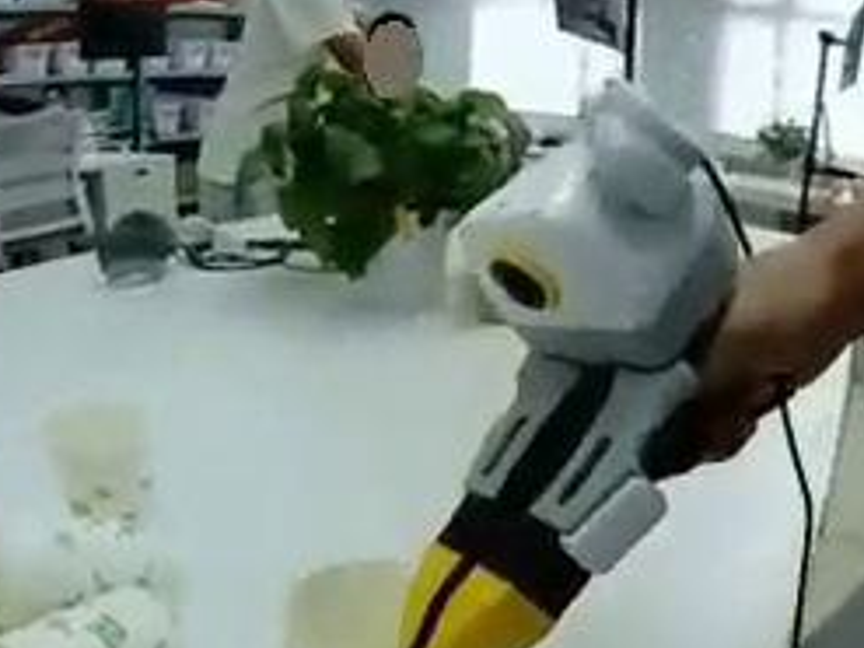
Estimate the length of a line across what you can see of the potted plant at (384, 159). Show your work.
Physical span: about 25.3 cm
Edge pixels: (322, 259), (428, 89)
Apparent span = sqrt((428 - 322)^2 + (259 - 89)^2) = 200 px
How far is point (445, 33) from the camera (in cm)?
594.9
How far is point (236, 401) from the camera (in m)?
0.676
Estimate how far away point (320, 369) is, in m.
0.755
